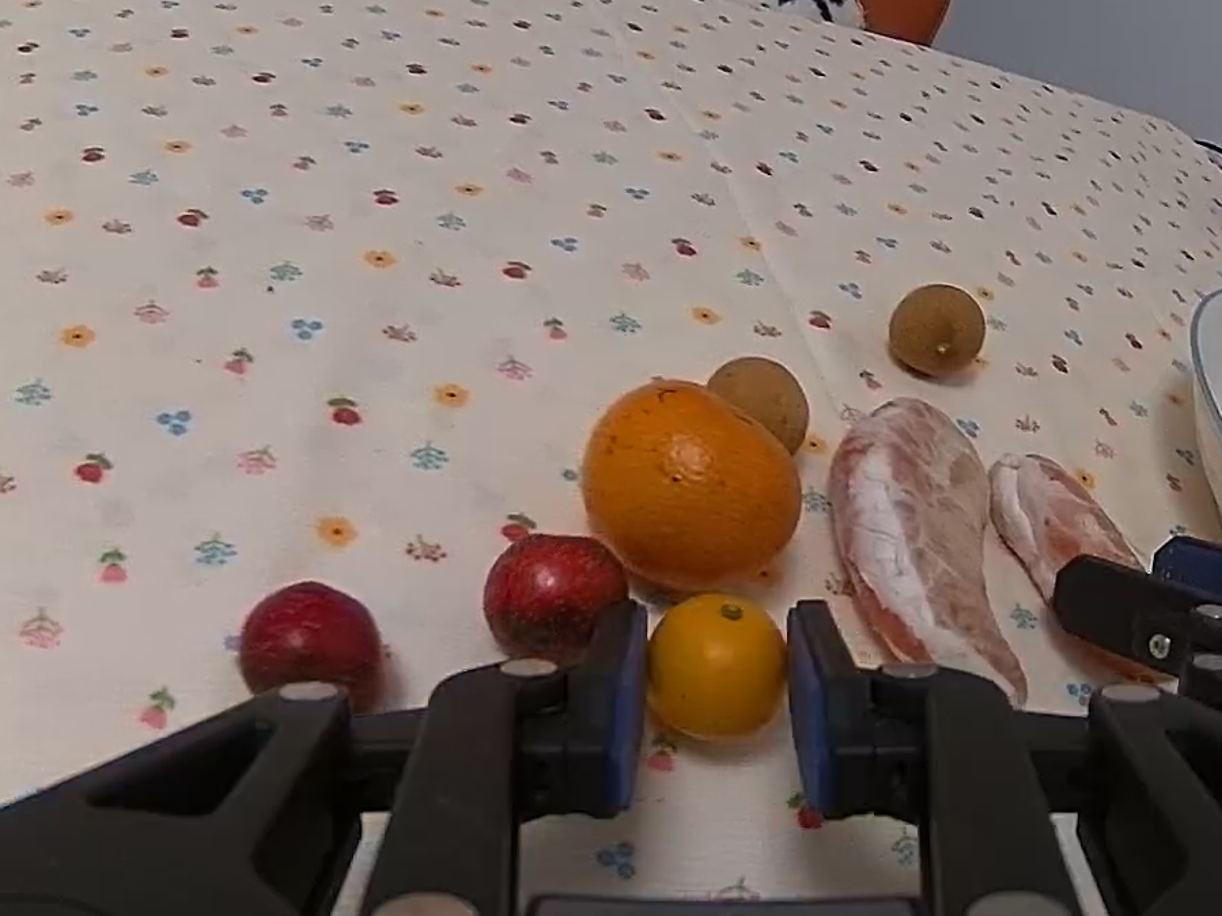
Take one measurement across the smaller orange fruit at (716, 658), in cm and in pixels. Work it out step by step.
Actual span ≈ 2.3 cm
Opposite edges: (716, 593), (716, 735)
Span in pixels = 735 − 593 = 142 px
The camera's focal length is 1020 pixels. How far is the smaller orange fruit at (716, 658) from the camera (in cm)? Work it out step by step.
Depth = focal length × actual span / span in pixels = 1020 × 2.3 / 142 = 16.5 cm
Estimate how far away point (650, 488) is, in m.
0.18
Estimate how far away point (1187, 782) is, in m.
0.08
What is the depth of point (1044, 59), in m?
1.46
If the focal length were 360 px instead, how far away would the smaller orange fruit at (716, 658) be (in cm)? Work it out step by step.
Depth = focal length × actual span / span in pixels = 360 × 2.3 / 142 = 5.8 cm
